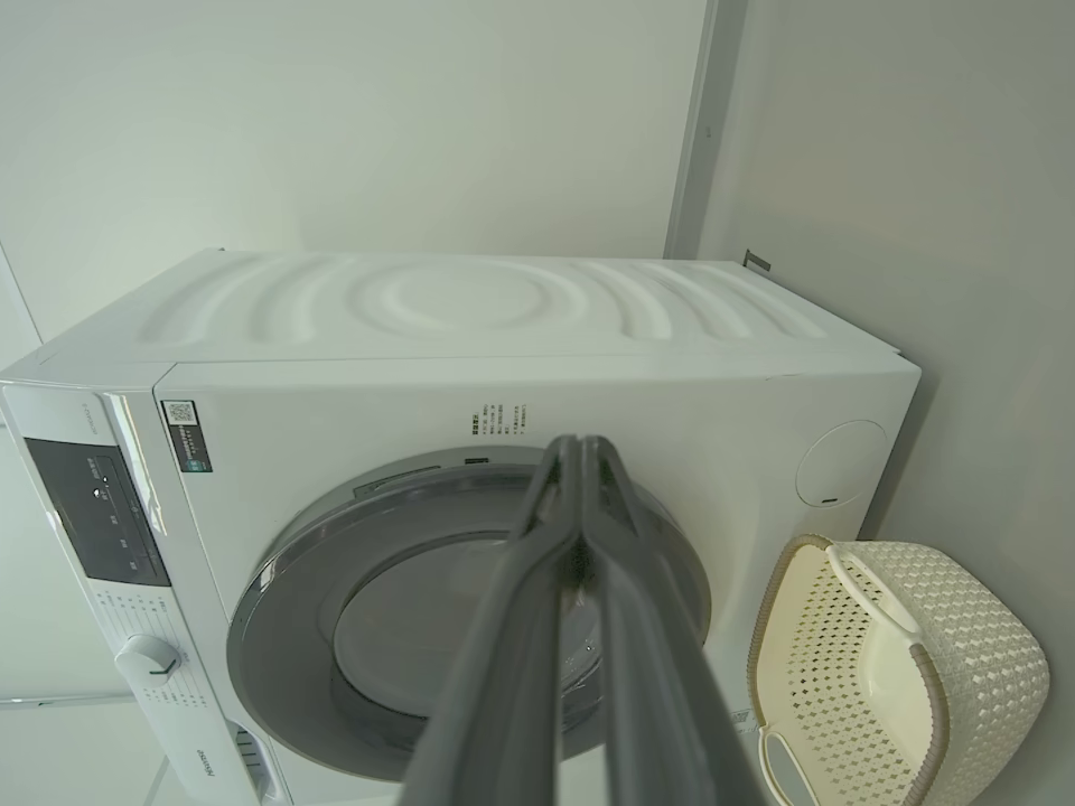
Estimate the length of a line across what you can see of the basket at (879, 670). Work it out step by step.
Physical size ≈ 27.4 cm
Edges: (748, 670), (1047, 670)
Apparent size = 1047 − 748 = 299 px
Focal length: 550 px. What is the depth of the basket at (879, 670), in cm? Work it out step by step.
Depth = focal length × physical size ÷ apparent size = 550 × 27.4 ÷ 299 = 50.4 cm
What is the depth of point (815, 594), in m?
0.556
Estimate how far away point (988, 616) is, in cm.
46.5
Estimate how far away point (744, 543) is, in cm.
55.0
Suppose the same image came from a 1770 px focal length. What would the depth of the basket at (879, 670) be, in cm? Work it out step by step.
Depth = focal length × physical size ÷ apparent size = 1770 × 27.4 ÷ 299 = 162.2 cm
